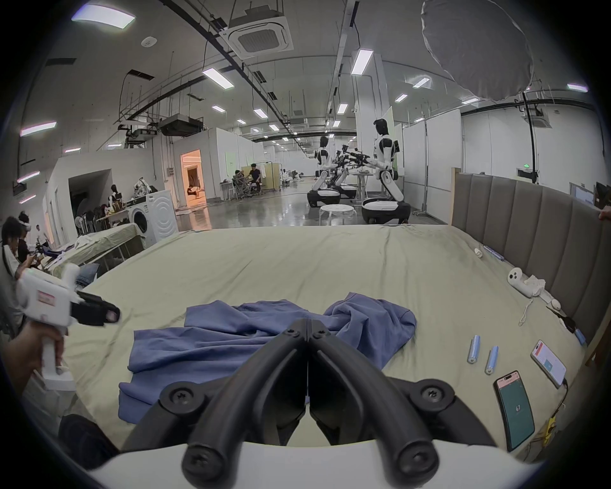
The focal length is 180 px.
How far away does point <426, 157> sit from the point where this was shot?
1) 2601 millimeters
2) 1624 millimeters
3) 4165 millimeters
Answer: 1
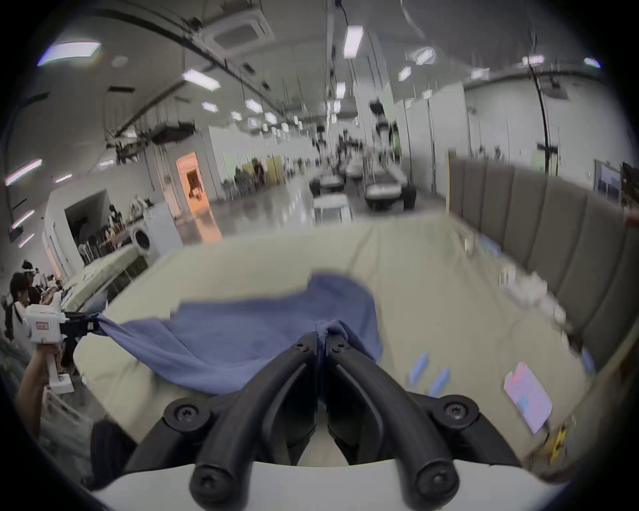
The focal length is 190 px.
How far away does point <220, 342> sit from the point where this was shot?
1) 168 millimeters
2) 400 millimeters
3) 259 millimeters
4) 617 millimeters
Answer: 2
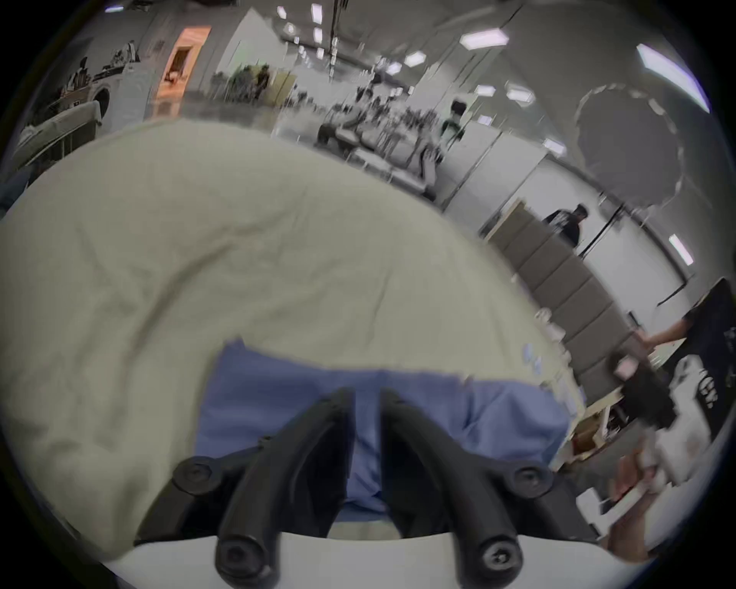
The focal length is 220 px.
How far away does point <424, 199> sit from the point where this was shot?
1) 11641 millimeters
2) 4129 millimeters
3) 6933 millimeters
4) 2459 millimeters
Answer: 4
